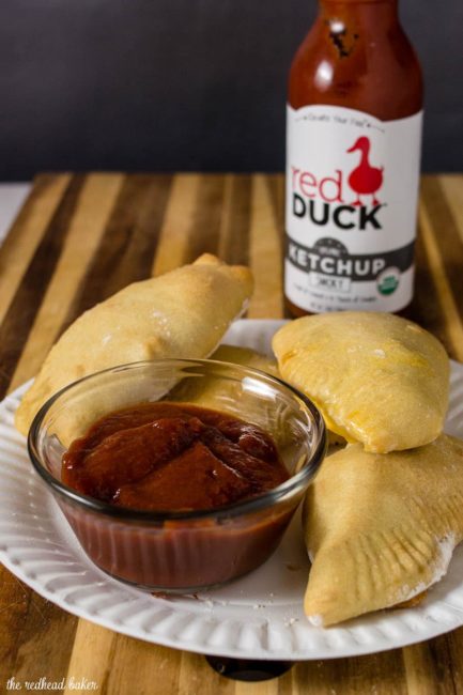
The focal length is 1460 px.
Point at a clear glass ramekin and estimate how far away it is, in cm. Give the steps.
Location: (182, 533)
Edges: (45, 481), (319, 464)
Size in the image = √((319 - 45)² + (481 - 464)²) = 275 px
True size ≈ 8.9 cm
Distance = focal length · true size / size in the image = 1460 · 8.9 / 275 = 47.3 cm
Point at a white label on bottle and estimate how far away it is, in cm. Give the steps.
Location: (351, 209)
Edges: (349, 307), (351, 110)
Size in the image = √((351 - 349)² + (307 - 110)²) = 197 px
True size ≈ 8.0 cm
Distance = focal length · true size / size in the image = 1460 · 8.0 / 197 = 59.3 cm
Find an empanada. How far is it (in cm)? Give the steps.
Location: (145, 326)
Edges: (17, 410), (250, 273)
Size in the image = √((250 - 17)² + (410 - 273)²) = 270 px
True size ≈ 10.2 cm
Distance = focal length · true size / size in the image = 1460 · 10.2 / 270 = 55.2 cm
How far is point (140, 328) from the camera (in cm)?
54.3
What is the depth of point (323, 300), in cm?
61.6
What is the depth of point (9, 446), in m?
0.534
